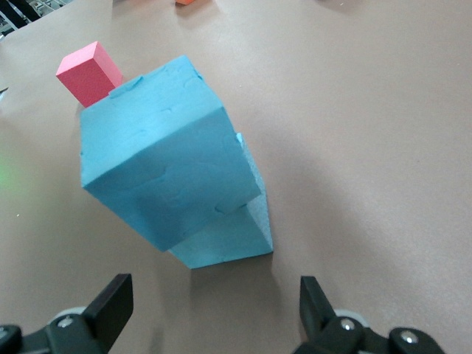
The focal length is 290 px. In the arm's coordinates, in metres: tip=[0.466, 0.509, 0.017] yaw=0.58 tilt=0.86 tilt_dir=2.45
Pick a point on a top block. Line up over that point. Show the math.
Top block: pixel (164, 171)
Spot straight below the gripper: (235, 296)
Gap right in the image: about 0.009 m (as if seen from straight overhead; perspective puts the point's pixel left of the landing spot)
Gap up in the image: about 0.016 m
Image right, in the arm's axes = (cos(yaw), sin(yaw)) = (cos(0.58), sin(0.58)) = (0.836, 0.548)
Image up, in the arm's axes = (-sin(yaw), cos(yaw)) = (-0.548, 0.836)
Move = gap right * image right + gap up * image up = 0.009 * (0.836, 0.548) + 0.016 * (-0.548, 0.836) = (-0.001, 0.018) m
Goal = tip + move = (0.466, 0.509) + (-0.001, 0.018) = (0.465, 0.527) m
Distance to move = sqrt((-0.001)^2 + 0.018^2) = 0.018 m
Lined up before moving (within 0.02 m)? 0.018 < 0.02, so yes
